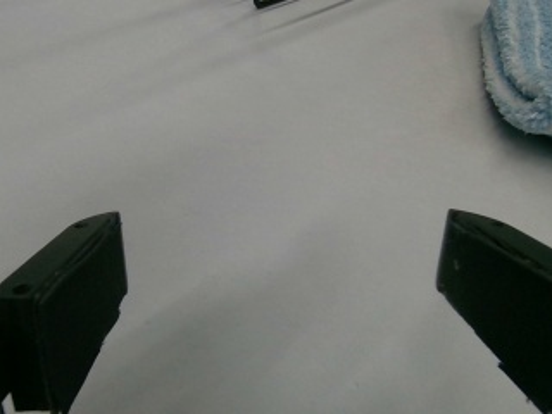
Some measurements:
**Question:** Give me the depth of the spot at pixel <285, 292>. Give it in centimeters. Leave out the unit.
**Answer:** 13.5

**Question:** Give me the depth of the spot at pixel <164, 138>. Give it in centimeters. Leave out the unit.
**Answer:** 16.9

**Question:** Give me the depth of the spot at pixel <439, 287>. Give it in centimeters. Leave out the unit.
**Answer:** 10.0

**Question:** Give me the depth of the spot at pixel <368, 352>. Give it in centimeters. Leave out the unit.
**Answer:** 12.7

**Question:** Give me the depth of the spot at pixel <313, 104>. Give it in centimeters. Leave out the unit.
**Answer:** 19.8

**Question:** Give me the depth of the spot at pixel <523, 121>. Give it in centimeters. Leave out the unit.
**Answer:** 19.1

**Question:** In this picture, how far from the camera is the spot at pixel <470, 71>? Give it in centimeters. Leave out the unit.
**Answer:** 23.7

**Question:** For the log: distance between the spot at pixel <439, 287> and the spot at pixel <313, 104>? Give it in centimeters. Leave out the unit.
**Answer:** 12.6

